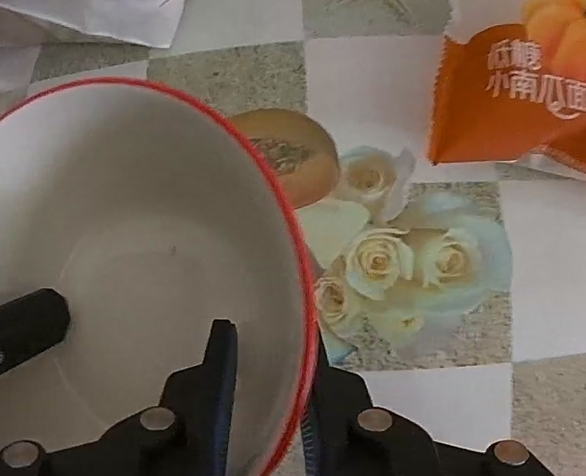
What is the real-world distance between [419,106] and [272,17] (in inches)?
2.81

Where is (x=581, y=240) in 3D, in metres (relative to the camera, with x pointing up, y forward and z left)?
(-0.002, 0.136, -0.104)

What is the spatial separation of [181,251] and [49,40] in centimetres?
13.1

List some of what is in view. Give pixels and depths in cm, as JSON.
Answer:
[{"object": "checked worktop", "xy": [579, 388], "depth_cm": 12.6}]

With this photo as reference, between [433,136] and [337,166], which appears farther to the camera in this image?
[337,166]

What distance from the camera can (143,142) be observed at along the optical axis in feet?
0.38

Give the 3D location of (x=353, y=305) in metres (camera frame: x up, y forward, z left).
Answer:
(-0.022, 0.142, -0.019)

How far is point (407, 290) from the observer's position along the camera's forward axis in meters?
0.14

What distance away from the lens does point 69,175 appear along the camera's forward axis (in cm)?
12.4

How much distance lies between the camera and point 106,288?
14.3 centimetres

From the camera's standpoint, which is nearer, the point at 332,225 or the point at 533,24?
the point at 533,24

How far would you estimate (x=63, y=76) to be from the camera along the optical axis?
0.18 meters

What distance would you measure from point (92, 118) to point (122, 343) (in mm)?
76

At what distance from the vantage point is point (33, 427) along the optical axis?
117 millimetres

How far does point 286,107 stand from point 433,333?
0.310 ft

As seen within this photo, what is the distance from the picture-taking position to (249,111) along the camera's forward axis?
0.16 meters

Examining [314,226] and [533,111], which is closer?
[533,111]

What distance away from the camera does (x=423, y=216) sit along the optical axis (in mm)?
145
